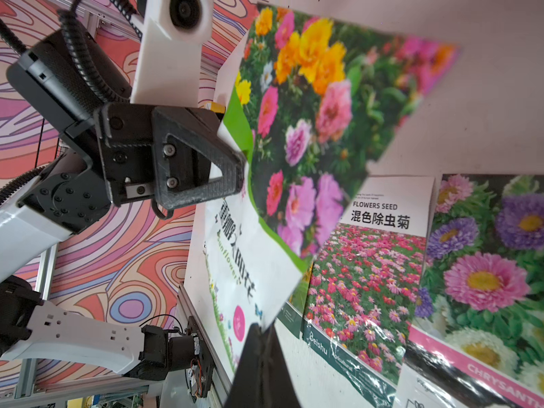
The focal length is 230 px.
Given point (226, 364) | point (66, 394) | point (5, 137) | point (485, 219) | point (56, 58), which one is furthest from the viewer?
point (66, 394)

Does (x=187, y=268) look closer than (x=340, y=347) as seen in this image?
No

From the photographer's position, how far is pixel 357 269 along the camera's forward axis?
0.722ft

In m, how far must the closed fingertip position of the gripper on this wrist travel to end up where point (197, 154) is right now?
0.127

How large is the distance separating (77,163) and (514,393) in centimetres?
36.9

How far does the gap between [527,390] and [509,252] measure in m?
0.067

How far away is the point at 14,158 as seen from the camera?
57.8cm

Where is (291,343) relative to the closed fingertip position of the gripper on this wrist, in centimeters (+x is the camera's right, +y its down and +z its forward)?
(2.6, 10.8, 18.4)

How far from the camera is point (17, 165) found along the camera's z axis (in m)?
0.581

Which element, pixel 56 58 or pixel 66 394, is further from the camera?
pixel 66 394

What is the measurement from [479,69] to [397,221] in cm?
11.3

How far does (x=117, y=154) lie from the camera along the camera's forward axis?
164 mm

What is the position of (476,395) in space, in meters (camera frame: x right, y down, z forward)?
(0.122, 0.107, 0.141)

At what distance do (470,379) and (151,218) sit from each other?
0.814 meters

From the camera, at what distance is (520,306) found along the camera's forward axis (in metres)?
0.132

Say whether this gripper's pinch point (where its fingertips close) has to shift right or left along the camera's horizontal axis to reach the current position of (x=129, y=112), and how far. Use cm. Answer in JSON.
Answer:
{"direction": "left", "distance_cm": 9.2}

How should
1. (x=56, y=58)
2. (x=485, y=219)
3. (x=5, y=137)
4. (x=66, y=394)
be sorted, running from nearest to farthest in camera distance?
(x=485, y=219), (x=56, y=58), (x=5, y=137), (x=66, y=394)

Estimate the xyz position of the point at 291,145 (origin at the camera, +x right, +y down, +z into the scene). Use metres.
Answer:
(0.007, -0.020, 0.084)

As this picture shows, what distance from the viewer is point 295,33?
88 millimetres

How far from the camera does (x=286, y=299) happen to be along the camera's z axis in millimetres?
84

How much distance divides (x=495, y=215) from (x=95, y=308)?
92.4cm

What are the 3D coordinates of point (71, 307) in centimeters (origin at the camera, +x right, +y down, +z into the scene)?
(-59.8, 28.7, 65.9)

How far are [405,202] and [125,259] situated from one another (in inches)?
31.92

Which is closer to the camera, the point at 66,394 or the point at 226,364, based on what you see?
the point at 226,364

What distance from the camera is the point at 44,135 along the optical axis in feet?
1.963

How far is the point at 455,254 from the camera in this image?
0.159m

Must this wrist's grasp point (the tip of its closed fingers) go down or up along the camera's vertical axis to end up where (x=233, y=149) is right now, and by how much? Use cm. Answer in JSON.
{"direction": "up", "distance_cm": 8.1}
